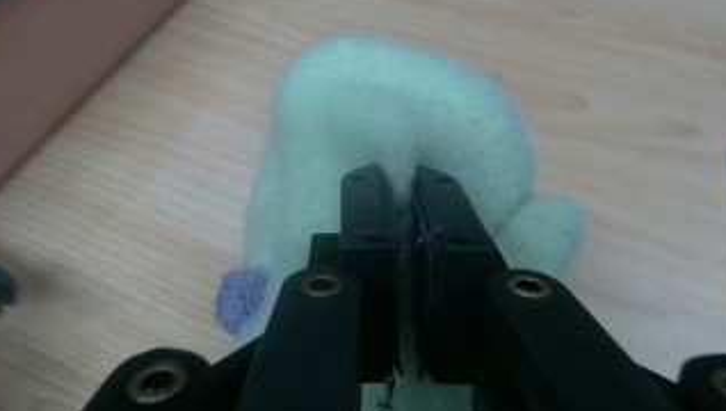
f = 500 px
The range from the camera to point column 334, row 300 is 0.069 m.
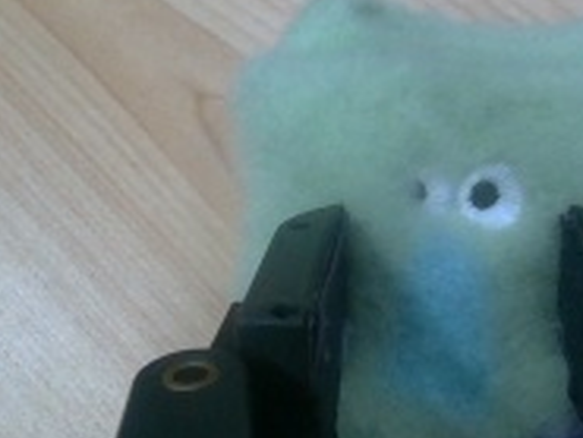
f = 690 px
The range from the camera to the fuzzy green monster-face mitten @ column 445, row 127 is 0.099 m.
